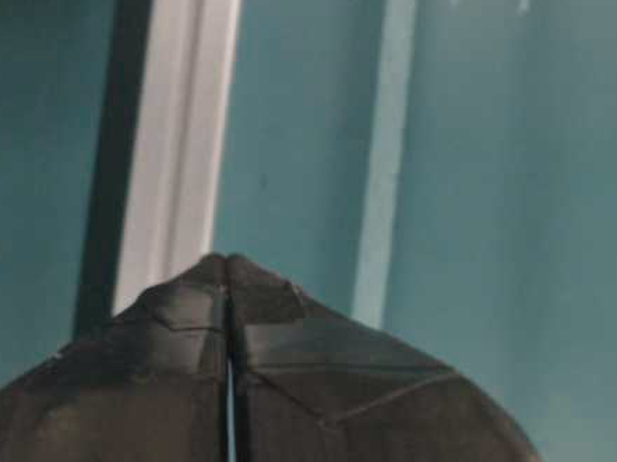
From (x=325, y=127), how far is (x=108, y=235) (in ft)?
0.337

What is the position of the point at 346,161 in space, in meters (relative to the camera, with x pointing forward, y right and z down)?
(0.380, 0.016, -0.030)

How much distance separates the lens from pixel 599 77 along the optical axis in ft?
1.296

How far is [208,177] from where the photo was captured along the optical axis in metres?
0.344

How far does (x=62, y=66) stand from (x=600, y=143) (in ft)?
0.764

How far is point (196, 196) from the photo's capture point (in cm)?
34.3

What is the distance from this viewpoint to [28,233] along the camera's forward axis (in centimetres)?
36.0

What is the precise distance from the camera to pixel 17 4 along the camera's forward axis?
37.1 centimetres

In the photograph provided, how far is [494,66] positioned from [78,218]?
0.624 ft

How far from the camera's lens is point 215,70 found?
0.351m

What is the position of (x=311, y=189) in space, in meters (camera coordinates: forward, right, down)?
(0.376, 0.001, -0.018)

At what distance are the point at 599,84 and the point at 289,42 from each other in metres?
0.135

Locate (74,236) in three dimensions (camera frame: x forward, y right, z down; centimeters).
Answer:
(36.2, -9.7, 0.2)

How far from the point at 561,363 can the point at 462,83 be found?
4.98 inches

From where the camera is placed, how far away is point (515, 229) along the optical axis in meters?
0.385

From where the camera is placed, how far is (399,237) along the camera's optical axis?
14.89 inches

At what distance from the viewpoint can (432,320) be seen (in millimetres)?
376

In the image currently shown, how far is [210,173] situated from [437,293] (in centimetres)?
11.0
